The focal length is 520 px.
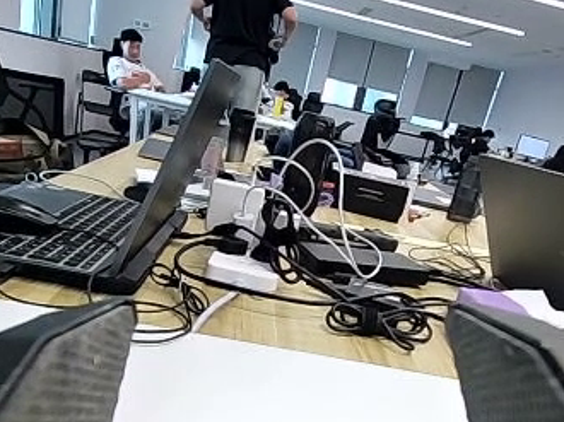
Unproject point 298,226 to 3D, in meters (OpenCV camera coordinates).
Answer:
(0.024, 0.024, 0.775)

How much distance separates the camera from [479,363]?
0.08m

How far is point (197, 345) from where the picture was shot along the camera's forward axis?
49.5 cm

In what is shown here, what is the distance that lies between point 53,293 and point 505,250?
0.69 metres

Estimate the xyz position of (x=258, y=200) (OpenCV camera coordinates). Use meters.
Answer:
(-0.034, -0.014, 0.777)

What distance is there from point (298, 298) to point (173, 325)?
0.693 feet

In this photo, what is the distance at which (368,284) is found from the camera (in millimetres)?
781

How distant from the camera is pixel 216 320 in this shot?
57.2cm

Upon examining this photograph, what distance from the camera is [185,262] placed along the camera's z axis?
727mm

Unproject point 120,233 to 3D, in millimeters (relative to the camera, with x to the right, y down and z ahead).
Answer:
(-228, 33, 743)

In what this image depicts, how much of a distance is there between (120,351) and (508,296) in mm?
701

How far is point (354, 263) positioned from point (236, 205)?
20.1 cm

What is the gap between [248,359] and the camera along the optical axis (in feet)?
1.60

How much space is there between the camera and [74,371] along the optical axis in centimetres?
7.5

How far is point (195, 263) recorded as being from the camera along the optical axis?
72.8cm

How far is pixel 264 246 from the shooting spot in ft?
2.39
